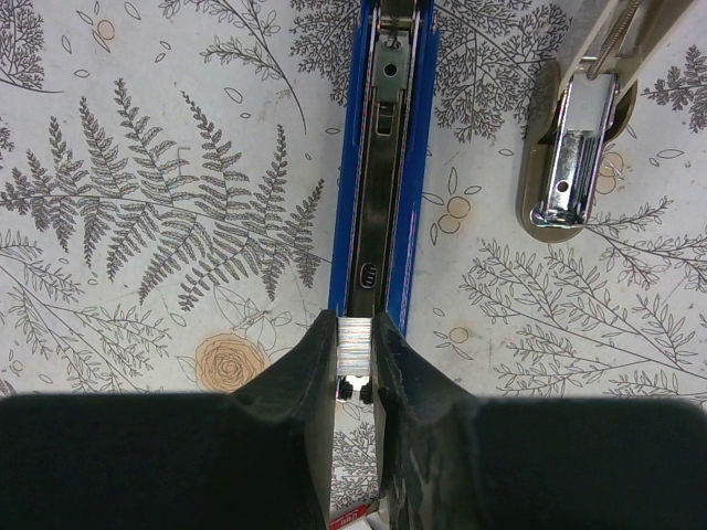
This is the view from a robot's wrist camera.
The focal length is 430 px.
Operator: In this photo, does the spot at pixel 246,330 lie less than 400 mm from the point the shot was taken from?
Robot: yes
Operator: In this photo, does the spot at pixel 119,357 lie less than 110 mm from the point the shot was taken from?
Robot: no
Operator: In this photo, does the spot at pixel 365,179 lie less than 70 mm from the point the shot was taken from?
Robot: no
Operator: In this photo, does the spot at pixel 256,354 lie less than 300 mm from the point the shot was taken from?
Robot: yes
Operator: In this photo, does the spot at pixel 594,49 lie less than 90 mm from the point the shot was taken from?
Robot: no
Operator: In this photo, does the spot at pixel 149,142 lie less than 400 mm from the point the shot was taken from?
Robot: yes
